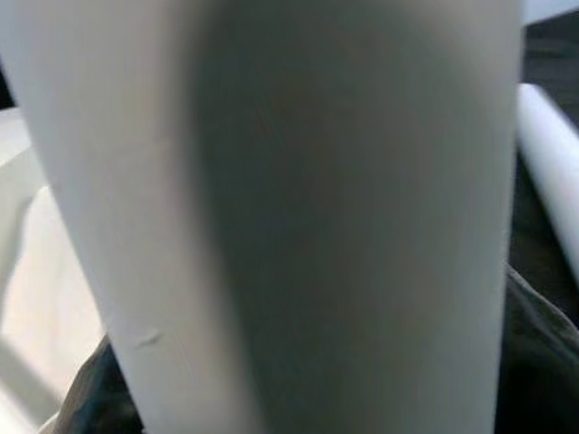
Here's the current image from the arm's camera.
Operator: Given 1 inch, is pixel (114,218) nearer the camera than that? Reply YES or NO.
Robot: NO.
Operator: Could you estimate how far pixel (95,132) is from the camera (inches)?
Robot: 1.9
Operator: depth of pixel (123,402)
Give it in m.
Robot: 0.062
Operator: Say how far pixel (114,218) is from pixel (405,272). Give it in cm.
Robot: 3.1
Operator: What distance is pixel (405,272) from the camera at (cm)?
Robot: 5.4
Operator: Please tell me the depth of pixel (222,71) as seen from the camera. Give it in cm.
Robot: 4.4
